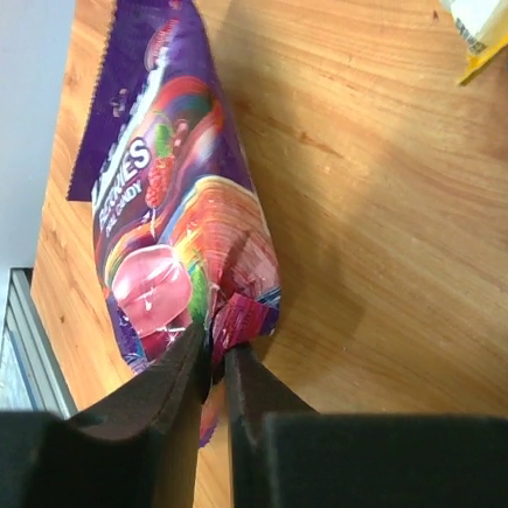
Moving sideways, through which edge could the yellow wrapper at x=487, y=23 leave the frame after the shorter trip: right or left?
Right

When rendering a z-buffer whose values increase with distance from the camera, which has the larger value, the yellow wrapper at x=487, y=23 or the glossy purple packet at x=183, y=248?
The glossy purple packet

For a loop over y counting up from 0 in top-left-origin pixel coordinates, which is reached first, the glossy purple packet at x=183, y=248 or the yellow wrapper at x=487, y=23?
The yellow wrapper

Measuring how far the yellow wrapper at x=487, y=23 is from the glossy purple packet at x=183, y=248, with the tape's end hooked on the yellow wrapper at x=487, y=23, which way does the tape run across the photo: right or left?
Left

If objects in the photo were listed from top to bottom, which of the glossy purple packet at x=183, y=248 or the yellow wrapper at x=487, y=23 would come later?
The glossy purple packet

